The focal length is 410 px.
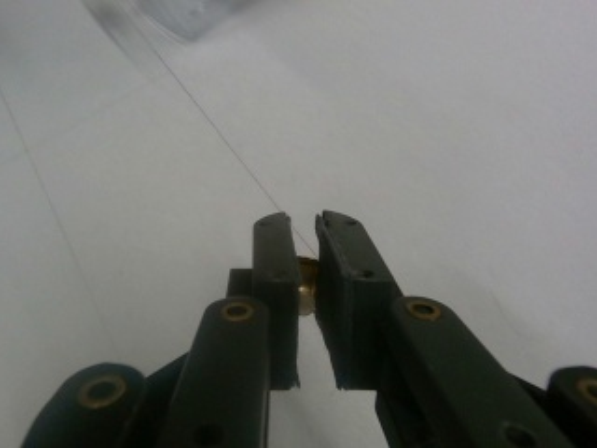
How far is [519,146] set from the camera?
0.20m

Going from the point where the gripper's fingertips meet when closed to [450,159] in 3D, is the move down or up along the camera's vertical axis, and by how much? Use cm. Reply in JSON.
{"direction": "up", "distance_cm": 3.7}

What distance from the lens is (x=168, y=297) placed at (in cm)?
17.2

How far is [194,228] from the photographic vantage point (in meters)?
0.19

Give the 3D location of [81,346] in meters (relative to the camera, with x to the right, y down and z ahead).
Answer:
(-0.092, 0.052, 0.164)

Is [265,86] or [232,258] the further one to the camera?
[265,86]

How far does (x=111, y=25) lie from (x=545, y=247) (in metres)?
0.27

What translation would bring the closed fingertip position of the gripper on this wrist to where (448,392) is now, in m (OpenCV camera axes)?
(0.019, 0.015, -0.059)

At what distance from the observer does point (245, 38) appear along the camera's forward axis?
23.9 cm

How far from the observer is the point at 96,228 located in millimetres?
189

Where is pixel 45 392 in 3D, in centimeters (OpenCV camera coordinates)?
(-10.3, 6.9, 15.7)

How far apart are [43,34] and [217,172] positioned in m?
0.17

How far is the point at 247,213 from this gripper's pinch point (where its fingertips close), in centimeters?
8.0

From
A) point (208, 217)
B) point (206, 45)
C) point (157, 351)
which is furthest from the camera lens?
point (206, 45)

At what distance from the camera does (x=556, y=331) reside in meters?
0.16

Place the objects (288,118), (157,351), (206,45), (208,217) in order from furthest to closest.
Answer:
(206,45)
(288,118)
(208,217)
(157,351)

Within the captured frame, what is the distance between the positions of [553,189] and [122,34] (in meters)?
0.26

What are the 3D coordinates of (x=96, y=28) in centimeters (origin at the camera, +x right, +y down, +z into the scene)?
(-13.1, -12.6, 25.1)

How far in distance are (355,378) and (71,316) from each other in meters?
0.14

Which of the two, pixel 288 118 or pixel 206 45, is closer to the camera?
pixel 288 118

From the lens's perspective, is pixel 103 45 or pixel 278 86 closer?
pixel 278 86

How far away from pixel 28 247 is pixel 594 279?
0.25m

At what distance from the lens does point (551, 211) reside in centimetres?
18.3

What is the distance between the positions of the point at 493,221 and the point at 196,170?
0.14m

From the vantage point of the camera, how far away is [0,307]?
0.17 metres

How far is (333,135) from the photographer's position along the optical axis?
206 millimetres

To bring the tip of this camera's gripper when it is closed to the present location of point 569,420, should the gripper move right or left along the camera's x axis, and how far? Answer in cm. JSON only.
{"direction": "right", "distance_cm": 3.6}
